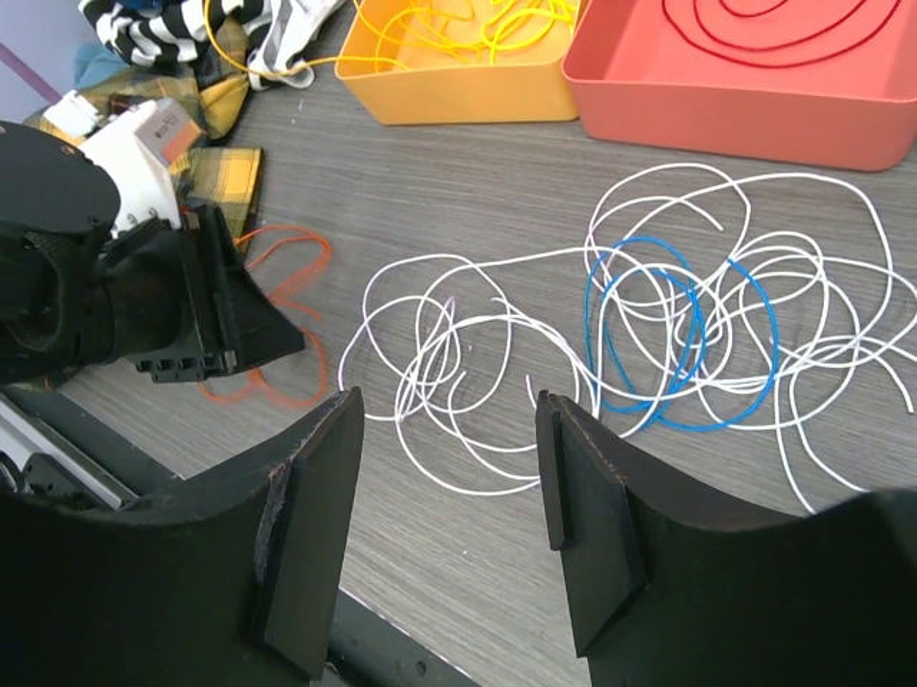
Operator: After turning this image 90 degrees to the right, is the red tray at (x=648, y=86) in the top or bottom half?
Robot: Bottom.
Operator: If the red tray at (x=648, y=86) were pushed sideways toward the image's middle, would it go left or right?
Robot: Left.
